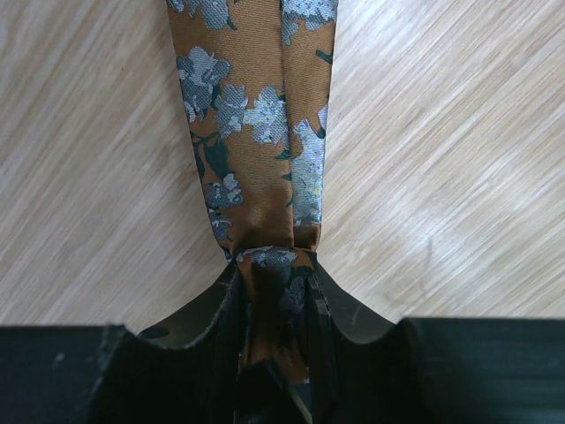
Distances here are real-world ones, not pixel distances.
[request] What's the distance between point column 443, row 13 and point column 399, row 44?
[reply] About 17 millimetres.
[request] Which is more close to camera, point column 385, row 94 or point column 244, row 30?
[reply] Point column 244, row 30.
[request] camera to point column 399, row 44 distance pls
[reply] About 119 millimetres.
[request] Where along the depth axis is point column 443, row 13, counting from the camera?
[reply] About 116 millimetres.
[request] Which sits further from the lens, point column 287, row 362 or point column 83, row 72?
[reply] Point column 287, row 362.
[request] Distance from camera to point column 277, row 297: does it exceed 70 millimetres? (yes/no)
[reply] Yes.
